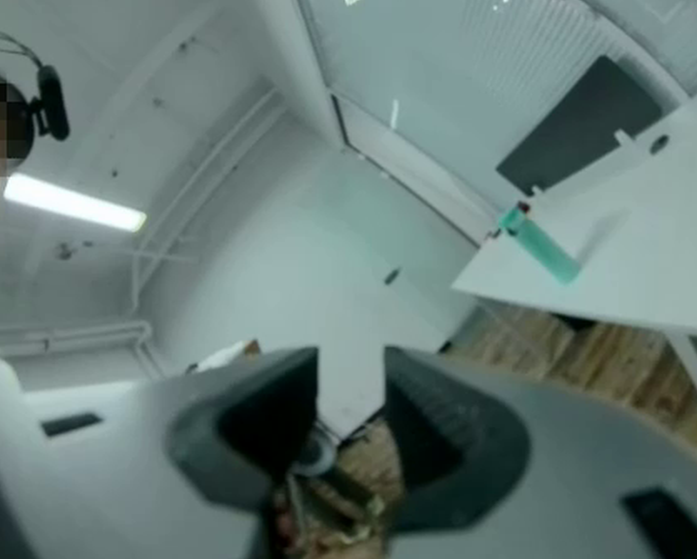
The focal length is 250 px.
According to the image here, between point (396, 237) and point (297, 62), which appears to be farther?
point (396, 237)

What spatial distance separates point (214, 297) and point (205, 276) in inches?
12.30

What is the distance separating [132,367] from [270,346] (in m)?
1.942

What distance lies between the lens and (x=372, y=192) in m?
2.499

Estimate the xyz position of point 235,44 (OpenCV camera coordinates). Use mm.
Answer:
(-1138, -2271, 1672)

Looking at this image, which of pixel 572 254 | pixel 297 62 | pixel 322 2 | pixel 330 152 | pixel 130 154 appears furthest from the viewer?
pixel 330 152

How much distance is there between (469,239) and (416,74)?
1820 mm

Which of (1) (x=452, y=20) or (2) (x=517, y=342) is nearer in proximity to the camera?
(1) (x=452, y=20)

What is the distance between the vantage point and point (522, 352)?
1.574m

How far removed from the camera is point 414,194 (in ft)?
8.001

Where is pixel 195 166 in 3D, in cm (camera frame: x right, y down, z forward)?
(-190.4, -133.4, 258.6)

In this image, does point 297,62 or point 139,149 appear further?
point 139,149

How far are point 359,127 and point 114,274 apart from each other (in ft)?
12.230

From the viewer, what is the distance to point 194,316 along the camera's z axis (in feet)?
10.220

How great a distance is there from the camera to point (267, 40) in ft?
4.522

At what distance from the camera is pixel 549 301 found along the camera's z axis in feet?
1.733

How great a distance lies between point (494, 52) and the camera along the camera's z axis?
0.559 m

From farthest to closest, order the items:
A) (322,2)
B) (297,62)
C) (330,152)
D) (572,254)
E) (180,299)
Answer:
(180,299), (330,152), (297,62), (322,2), (572,254)

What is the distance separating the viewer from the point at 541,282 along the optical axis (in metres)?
0.613

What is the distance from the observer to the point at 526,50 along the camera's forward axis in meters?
0.476

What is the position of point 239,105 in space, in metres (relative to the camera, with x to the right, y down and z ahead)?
(-1.311, -1.999, 2.356)

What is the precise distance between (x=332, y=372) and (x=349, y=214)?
179.5 cm

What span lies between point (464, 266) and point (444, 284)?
10.79 inches
